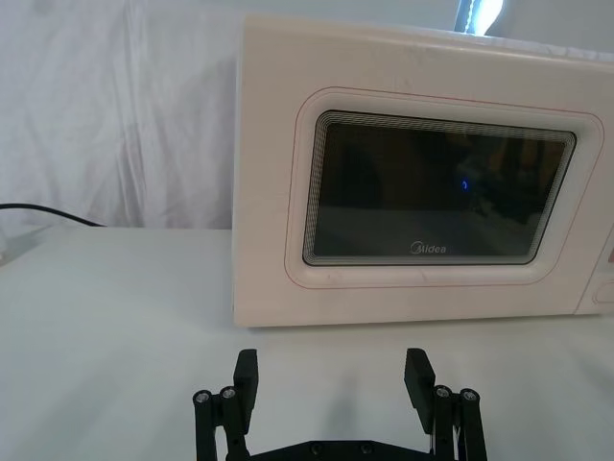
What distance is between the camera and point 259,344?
1.074 ft

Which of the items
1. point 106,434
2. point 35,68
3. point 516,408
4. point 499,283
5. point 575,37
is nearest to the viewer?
point 106,434

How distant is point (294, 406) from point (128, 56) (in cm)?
49.1

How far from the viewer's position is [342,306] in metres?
0.337

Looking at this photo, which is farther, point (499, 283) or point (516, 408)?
point (499, 283)

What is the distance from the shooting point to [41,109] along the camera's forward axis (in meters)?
0.512

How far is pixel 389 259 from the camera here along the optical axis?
0.333 meters

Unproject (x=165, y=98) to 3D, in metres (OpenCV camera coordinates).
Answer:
(-0.204, -0.187, 0.535)

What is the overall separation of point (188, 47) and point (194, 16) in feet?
0.131

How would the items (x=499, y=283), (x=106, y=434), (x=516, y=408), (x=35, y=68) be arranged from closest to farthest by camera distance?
(x=106, y=434) < (x=516, y=408) < (x=499, y=283) < (x=35, y=68)

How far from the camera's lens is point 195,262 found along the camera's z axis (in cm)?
45.4

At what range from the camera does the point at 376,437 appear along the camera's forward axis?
25.1 centimetres

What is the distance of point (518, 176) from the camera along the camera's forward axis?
0.325 metres

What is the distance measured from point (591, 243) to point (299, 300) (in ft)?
0.938

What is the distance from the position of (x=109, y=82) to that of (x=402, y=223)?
44.6 centimetres

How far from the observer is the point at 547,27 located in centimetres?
82.5

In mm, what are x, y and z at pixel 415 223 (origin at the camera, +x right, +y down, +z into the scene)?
(90, -6, 324)

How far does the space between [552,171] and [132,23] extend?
0.523 meters

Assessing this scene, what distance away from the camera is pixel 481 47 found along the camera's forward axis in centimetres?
26.9

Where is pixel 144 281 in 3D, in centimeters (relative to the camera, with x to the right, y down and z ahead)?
(-17.6, 5.4, 40.3)

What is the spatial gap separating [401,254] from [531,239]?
0.431ft

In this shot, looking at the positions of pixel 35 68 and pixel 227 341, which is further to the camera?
pixel 35 68

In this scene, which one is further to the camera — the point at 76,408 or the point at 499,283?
the point at 499,283
